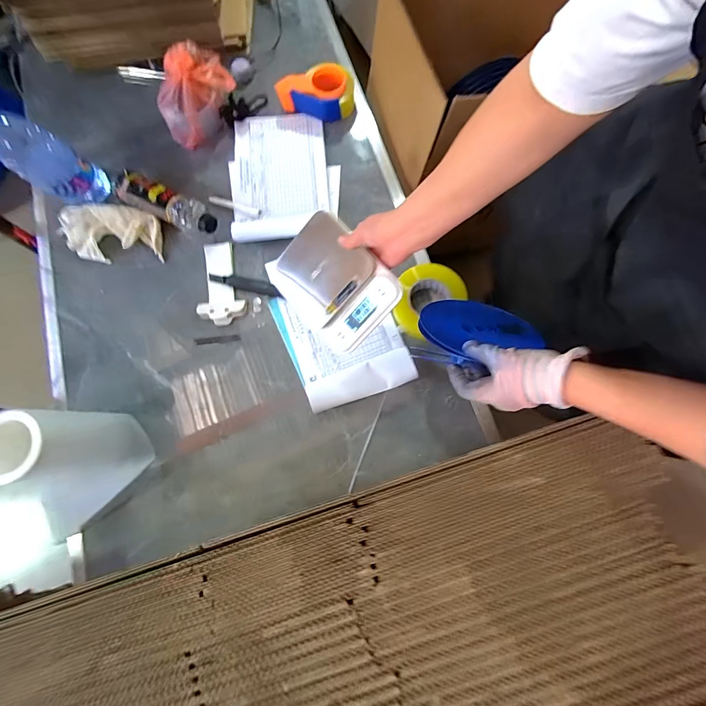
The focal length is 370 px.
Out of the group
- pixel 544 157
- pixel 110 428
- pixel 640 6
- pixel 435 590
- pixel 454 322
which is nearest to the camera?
pixel 640 6

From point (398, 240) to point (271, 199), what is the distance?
0.447 metres

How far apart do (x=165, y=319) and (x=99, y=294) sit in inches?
6.08

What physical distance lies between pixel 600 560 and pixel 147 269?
0.910 m

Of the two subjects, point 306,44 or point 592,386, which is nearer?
point 592,386

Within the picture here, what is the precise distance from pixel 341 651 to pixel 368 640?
0.031 metres

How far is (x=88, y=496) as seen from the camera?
68.4cm

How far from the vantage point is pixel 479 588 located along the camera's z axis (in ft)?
1.400

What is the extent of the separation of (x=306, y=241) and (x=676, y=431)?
1.652ft

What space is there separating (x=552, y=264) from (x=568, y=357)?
274 mm

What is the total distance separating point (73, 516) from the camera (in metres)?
0.678

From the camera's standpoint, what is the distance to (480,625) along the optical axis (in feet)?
1.382

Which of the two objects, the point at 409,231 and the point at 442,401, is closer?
the point at 409,231

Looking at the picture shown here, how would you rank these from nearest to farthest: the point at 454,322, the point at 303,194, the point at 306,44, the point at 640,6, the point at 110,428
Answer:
the point at 640,6 → the point at 454,322 → the point at 110,428 → the point at 303,194 → the point at 306,44

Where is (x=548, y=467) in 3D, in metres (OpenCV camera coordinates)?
(0.234, 0.135, 0.443)

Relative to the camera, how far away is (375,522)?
1.476 feet

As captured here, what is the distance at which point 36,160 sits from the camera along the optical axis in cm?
71.5

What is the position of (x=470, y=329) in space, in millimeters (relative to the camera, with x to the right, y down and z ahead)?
(170, -36, 527)

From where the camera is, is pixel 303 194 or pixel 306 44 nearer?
pixel 303 194

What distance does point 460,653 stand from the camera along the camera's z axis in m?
0.418

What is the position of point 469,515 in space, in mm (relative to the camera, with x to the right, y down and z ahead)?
(138, 187, 441)

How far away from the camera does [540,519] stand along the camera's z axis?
0.434 m

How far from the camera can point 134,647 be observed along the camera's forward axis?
44.5 cm
